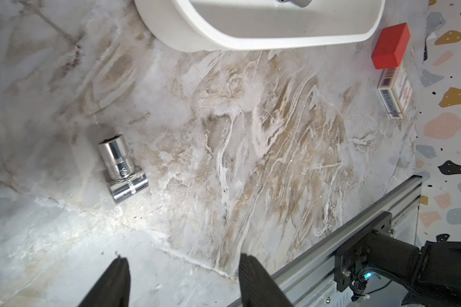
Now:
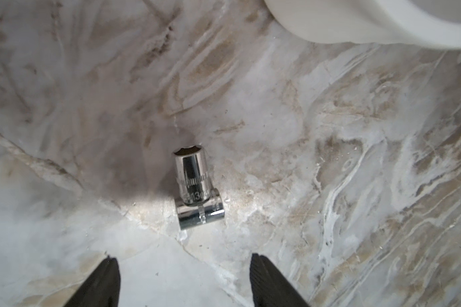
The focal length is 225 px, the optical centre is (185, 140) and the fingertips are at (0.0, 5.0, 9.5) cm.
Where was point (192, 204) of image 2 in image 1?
[121, 180]
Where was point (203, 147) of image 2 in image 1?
[122, 135]
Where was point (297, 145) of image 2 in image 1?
[190, 123]
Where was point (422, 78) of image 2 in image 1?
[253, 70]
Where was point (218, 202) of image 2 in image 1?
[142, 174]
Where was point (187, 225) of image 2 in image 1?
[121, 200]
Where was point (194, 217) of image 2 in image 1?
[125, 189]
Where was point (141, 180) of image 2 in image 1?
[74, 173]
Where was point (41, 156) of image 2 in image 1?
out of view
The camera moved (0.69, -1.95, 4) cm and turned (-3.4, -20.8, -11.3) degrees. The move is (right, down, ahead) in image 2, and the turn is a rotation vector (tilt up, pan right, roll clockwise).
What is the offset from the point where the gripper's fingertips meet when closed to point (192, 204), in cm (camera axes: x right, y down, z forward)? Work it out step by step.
Same point in image 1: (121, 180)
Lens distortion: small
Corrected for the turn = (121, 180) rotated by (3.4, 20.8, 11.3) degrees = (199, 160)
Shift in y = 160 - 204 = -44 px
Pixels from centre = 160 - 140 = 20 px
Depth = (focal length · move down - pixels from centre · move ahead) / shift = (225 · (-1.95) - 20 · 4) / (-44) = (-438.75 - 80) / (-44) = -518.75 / (-44) = 11.8 cm
Right of the camera ≈ 0.3 cm
Down from the camera ≈ 3.1 cm
From the fingertips = (right, down, depth) - fingertips = (0.3, 3.1, 11.8) - (0.0, 5.0, 9.5) = (0.3, -1.9, 2.3) cm
Between the fingers? no
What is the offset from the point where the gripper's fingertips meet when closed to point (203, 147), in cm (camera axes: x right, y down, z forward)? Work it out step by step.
Same point in image 1: (122, 135)
Lens distortion: small
Corrected for the turn = (122, 135) rotated by (3.4, 20.8, 11.3) degrees = (208, 118)
Shift in y = 118 - 147 = -29 px
Pixels from centre = 118 - 140 = -22 px
Depth = (focal length · move down - pixels from centre · move ahead) / shift = (225 · (-1.95) - (-22) · 4) / (-29) = (-438.75 - (-88)) / (-29) = -350.75 / (-29) = 12.1 cm
Right of the camera = (x - centre x) · depth / focal length = (203 - 185) · 12.1 / 225 = 1.0 cm
Down from the camera = (y - centre y) · depth / focal length = (147 - 140) · 12.1 / 225 = 0.4 cm
From the fingertips = (right, down, depth) - fingertips = (1.0, 0.4, 12.1) - (0.0, 5.0, 9.5) = (1.0, -4.6, 2.6) cm
Between the fingers? no
